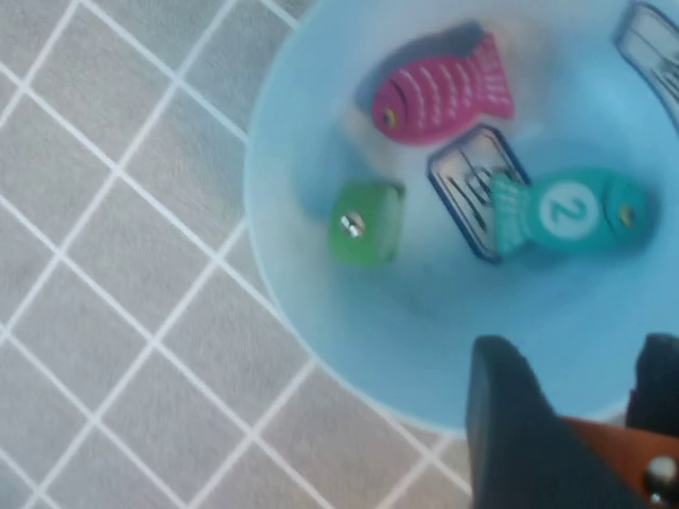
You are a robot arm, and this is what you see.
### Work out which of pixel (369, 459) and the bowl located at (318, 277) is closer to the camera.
the bowl located at (318, 277)

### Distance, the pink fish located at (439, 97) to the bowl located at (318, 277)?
about 7 centimeters

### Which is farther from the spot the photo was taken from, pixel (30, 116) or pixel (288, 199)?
pixel (30, 116)

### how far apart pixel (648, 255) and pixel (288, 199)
about 10 centimeters

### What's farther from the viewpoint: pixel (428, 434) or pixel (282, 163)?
pixel (428, 434)

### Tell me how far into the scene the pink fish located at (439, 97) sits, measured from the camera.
about 19 centimeters

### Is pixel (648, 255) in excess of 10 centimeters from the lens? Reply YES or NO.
YES

